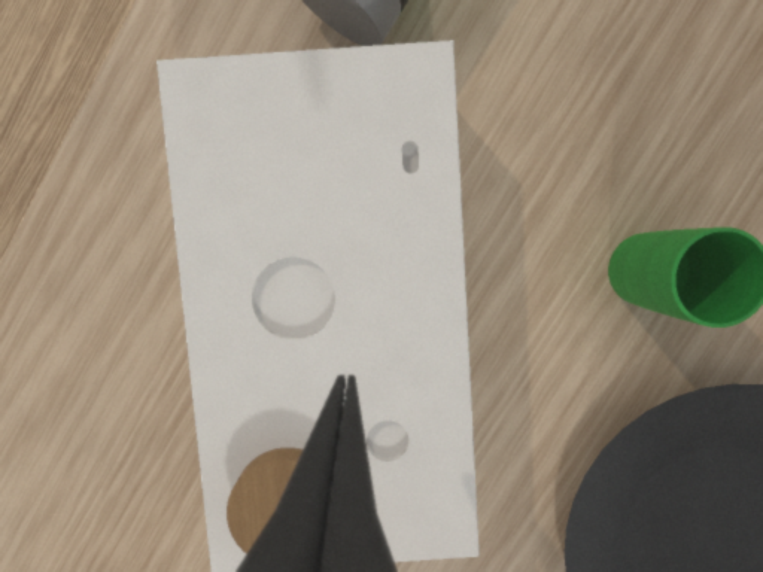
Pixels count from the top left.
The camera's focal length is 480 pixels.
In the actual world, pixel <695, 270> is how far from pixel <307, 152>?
about 19 cm

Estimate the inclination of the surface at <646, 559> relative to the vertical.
about 90°

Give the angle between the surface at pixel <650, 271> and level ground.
about 89°

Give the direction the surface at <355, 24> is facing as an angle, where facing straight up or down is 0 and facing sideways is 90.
about 90°

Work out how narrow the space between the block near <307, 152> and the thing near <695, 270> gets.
about 8 cm

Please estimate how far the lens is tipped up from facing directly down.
about 5°

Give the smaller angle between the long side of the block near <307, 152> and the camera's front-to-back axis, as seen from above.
about 1°

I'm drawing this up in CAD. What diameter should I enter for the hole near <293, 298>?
about 3 cm

